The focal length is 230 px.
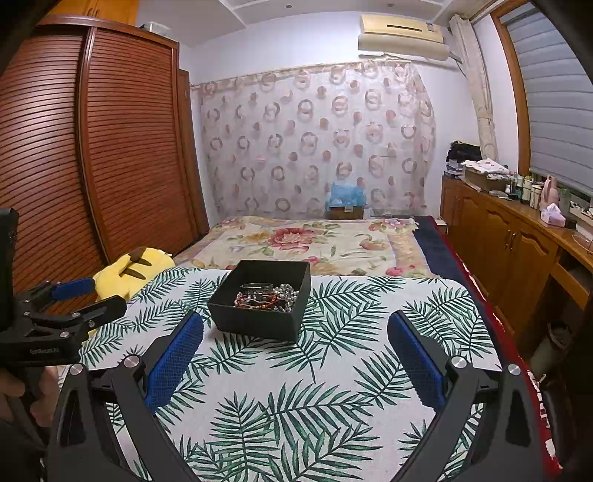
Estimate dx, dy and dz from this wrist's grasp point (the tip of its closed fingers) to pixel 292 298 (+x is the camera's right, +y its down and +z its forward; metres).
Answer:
(-0.005, 0.041, 0.232)

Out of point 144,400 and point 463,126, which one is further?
point 463,126

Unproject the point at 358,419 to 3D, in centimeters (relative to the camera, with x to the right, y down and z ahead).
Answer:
(6.7, 17.9, 18.5)

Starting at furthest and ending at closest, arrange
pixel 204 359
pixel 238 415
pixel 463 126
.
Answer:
1. pixel 463 126
2. pixel 204 359
3. pixel 238 415

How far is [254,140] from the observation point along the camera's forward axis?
203.3cm

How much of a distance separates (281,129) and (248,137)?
1.130 ft

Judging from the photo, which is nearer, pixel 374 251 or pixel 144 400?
pixel 144 400

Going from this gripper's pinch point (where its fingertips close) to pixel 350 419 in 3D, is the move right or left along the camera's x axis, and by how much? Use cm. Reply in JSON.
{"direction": "right", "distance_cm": 5.7}

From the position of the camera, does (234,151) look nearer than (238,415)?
No

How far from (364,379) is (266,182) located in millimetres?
2175

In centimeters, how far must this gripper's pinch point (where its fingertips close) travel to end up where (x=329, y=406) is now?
16.0

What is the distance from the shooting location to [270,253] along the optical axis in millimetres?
1181

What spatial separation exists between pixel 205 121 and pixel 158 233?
155.9cm

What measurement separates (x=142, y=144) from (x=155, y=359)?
1.272m

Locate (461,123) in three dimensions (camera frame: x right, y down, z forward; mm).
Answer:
(1614, -1229, 1510)

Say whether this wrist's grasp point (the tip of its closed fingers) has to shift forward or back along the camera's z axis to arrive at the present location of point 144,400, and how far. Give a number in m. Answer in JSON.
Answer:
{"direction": "back", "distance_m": 0.082}

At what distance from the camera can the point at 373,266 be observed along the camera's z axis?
0.964m

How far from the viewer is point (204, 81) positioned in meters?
1.804

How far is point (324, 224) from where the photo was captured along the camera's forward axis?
1446mm

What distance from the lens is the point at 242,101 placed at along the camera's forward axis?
1.866m

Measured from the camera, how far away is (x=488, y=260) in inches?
44.97

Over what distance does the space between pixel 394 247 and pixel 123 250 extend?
1345mm

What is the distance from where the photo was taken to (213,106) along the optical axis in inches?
75.33

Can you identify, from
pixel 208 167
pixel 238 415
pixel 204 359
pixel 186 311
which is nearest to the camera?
pixel 238 415

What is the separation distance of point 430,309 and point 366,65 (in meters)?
2.211

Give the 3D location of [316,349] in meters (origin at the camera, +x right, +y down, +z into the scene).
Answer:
(0.028, 0.133, 0.284)

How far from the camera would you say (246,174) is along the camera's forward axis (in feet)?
7.214
